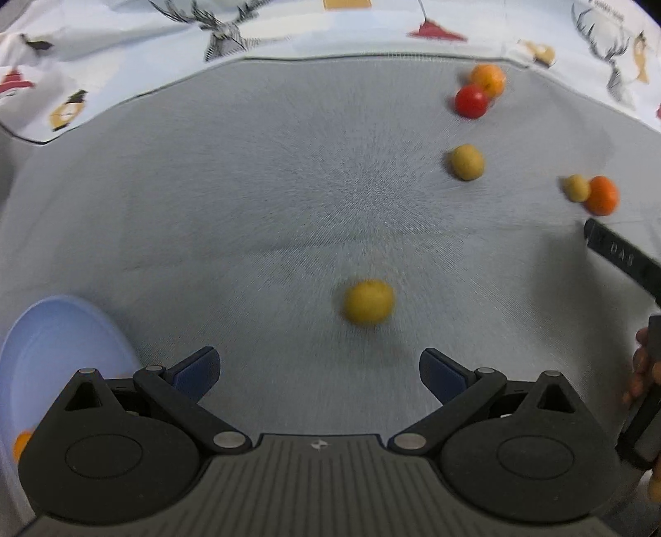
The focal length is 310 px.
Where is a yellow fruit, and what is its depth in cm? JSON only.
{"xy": [369, 307], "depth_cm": 16.3}
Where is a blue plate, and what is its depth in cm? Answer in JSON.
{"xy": [62, 343], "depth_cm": 15.9}
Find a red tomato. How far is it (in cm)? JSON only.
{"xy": [471, 101], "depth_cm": 20.7}
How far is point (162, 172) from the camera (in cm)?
21.1
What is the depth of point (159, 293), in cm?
18.2
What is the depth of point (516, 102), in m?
0.23
